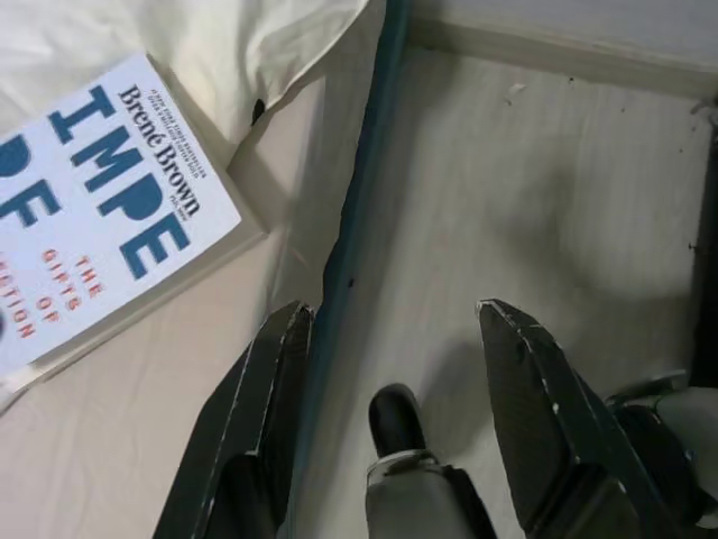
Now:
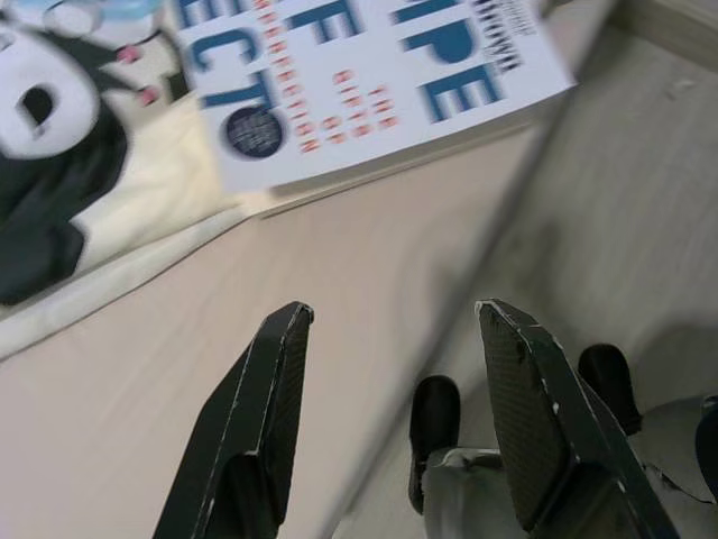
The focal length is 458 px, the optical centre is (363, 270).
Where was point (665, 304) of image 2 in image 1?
[550, 299]
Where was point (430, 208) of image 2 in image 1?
[192, 333]
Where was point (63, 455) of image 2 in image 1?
out of view
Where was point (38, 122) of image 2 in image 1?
out of view
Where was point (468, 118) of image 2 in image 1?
[163, 269]
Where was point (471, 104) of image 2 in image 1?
[164, 255]
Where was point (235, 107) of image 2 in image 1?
out of view
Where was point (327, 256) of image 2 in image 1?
[108, 403]
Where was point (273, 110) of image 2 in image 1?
out of view
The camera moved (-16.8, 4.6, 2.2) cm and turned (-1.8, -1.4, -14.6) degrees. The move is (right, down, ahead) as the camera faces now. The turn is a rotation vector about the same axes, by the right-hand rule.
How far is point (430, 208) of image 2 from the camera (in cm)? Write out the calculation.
Same point in image 1: (192, 333)
Lens distortion: small
Corrected for the turn = (192, 333) rotated by (1.8, 1.4, 14.6) degrees = (197, 275)
Parallax in x = 197 - 430 = -233 px
Pixels from centre = 197 - 363 = -166 px
Depth = (focal length * move right - pixels from centre * move ahead) / parallax = (458 * (-16.8) - (-166) * 2.2) / (-233) = (-7694.4 - (-365.2)) / (-233) = -7329.2 / (-233) = 31.5 cm
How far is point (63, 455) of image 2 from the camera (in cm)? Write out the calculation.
Same point in image 1: out of view, so can't triangulate
Depth by eye ≈ 30.9 cm
